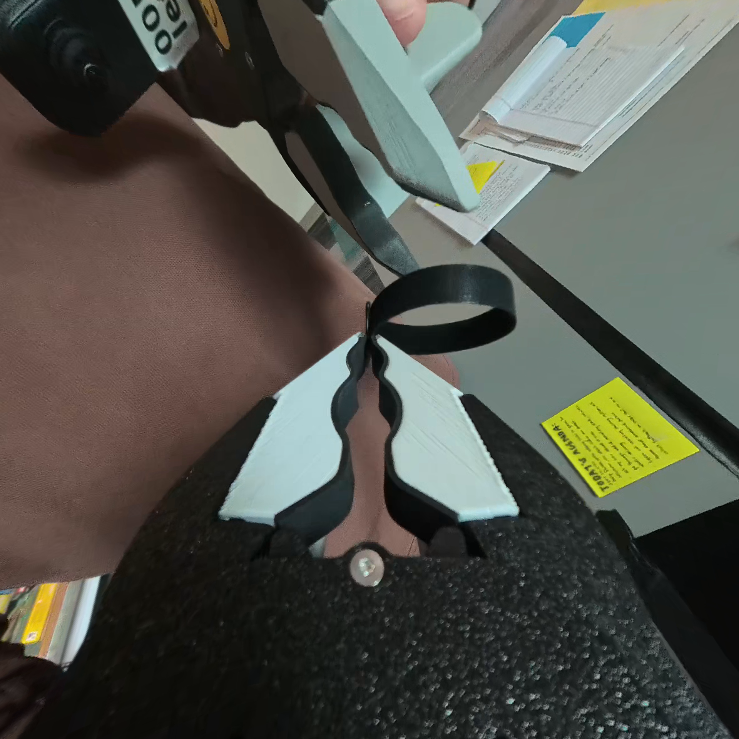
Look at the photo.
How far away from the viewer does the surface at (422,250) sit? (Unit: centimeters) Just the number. 52.5
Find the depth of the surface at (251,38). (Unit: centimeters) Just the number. 11.8
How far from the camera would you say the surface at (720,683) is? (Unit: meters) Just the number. 0.191
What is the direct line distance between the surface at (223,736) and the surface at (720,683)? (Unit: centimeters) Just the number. 31.8
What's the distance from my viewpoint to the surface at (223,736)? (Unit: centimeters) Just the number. 3.6
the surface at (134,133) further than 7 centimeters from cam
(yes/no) Yes.
